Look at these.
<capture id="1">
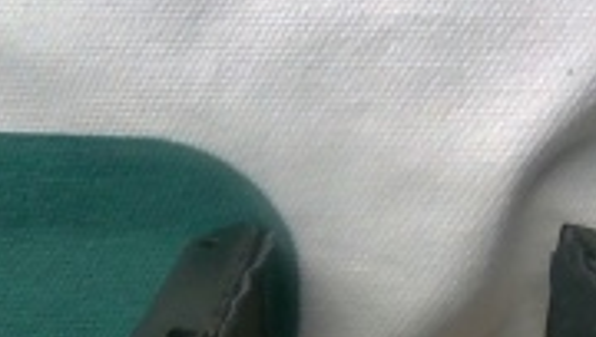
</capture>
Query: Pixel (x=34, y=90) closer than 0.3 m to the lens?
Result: Yep
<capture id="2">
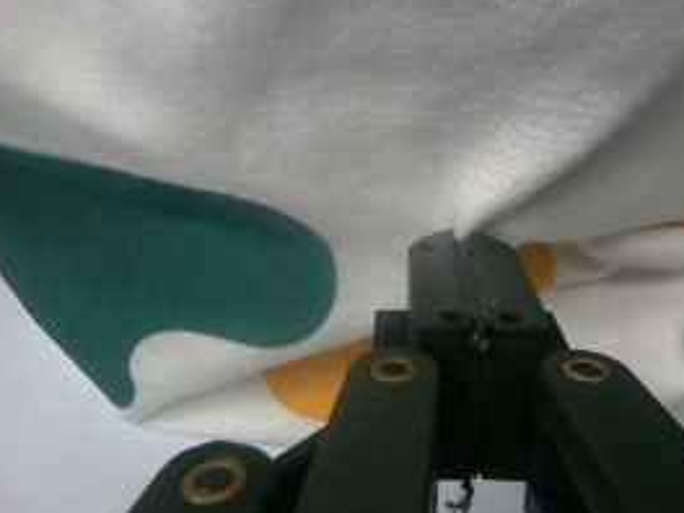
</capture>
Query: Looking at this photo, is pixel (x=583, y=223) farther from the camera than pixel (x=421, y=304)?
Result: Yep
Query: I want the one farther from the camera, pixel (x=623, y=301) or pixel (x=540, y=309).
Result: Ranking pixel (x=623, y=301) and pixel (x=540, y=309) by depth, the farther comes out as pixel (x=623, y=301).
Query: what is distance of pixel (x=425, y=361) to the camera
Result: From where the picture was taken, pixel (x=425, y=361) is about 0.074 m away.
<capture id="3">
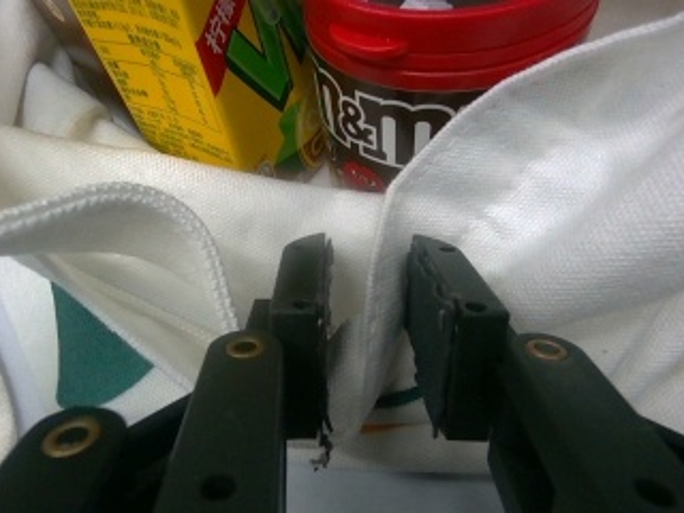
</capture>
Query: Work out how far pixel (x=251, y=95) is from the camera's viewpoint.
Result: Measured from the camera, pixel (x=251, y=95) is 0.120 m away.
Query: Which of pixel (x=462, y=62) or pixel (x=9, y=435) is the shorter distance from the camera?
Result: Comparing pixel (x=462, y=62) and pixel (x=9, y=435), the smaller distance from the camera belongs to pixel (x=462, y=62).
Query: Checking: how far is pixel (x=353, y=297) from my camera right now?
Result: Looking through the camera, pixel (x=353, y=297) is about 0.099 m away.
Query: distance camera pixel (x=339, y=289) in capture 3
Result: Measured from the camera, pixel (x=339, y=289) in capture 3 is 0.099 m away.
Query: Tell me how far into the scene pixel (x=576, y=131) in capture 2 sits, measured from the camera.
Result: The camera is separated from pixel (x=576, y=131) in capture 2 by 0.090 m.
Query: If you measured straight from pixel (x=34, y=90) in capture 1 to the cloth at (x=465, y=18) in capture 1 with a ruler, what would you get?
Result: Pixel (x=34, y=90) in capture 1 and the cloth at (x=465, y=18) in capture 1 are 0.072 m apart.
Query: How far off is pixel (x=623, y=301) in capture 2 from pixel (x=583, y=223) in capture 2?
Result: The actual distance between pixel (x=583, y=223) in capture 2 and pixel (x=623, y=301) in capture 2 is close to 0.050 m.
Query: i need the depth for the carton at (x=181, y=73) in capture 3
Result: Relative to the camera, the carton at (x=181, y=73) in capture 3 sits at a depth of 0.111 m.
